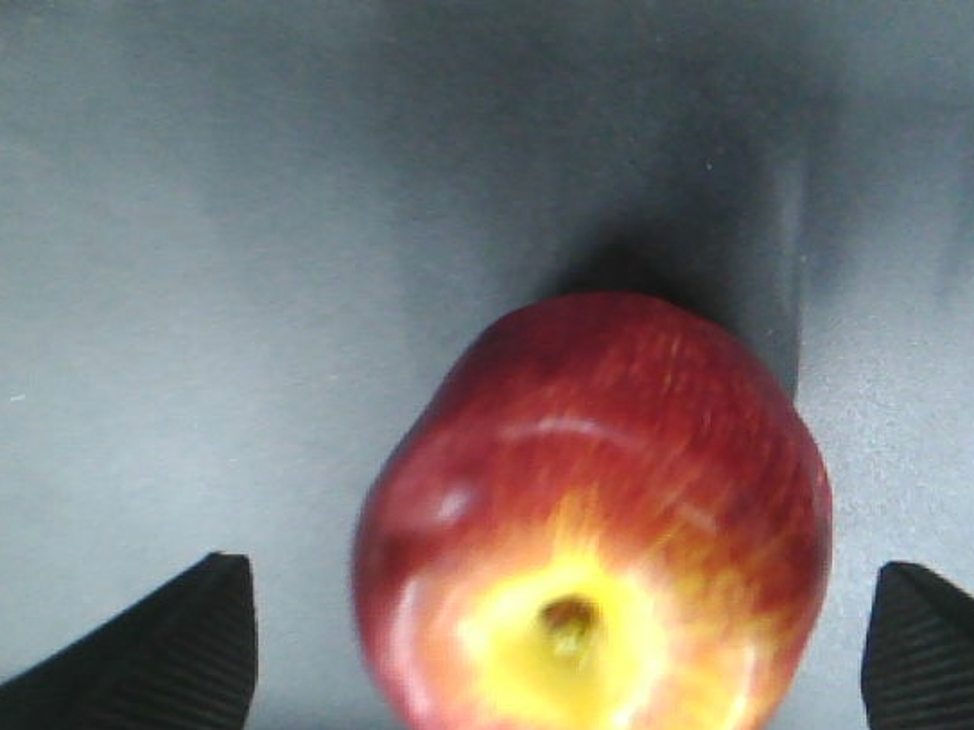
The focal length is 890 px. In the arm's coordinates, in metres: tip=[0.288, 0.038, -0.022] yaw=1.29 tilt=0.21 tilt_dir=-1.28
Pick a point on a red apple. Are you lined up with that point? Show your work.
Red apple: at (592, 542)
Where the gripper would land: (585, 622)
Gap right in the image ≈ 0.001 m
Gap up in the image ≈ 0.013 m
Image right, in the arm's axes = (cos(yaw), sin(yaw)) = (cos(1.29), sin(1.29)) = (0.277, 0.961)
Image up, in the arm's axes = (-sin(yaw), cos(yaw)) = (-0.961, 0.277)
Move = gap right * image right + gap up * image up = 0.001 * (0.277, 0.961) + 0.013 * (-0.961, 0.277) = (-0.012, 0.005) m
Target = tip + move = (0.288, 0.038) + (-0.012, 0.005) = (0.276, 0.043) m
Distance to move = sqrt((-0.012)^2 + 0.005^2) = 0.013 m
Lined up (within 0.02 m)? 0.013 < 0.02, so yes
